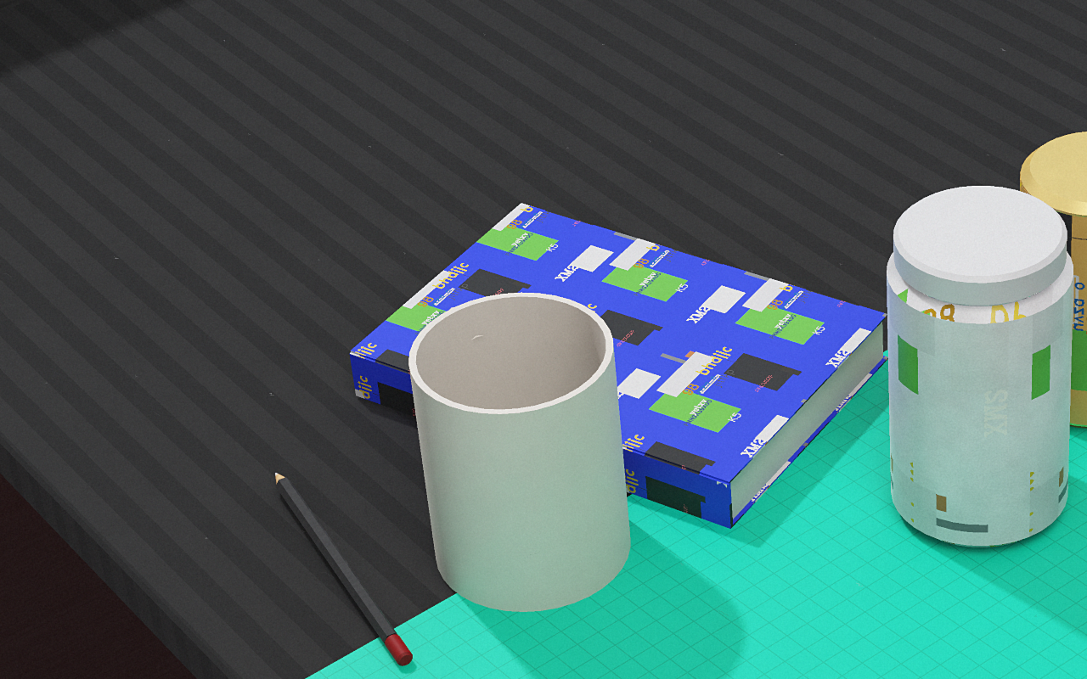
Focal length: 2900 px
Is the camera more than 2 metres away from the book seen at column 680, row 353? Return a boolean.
false
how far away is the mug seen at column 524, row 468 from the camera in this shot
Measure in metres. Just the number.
1.20
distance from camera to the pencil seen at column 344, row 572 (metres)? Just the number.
1.27
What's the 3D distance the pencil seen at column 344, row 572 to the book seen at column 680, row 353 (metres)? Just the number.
0.19
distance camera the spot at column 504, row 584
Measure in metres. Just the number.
1.24
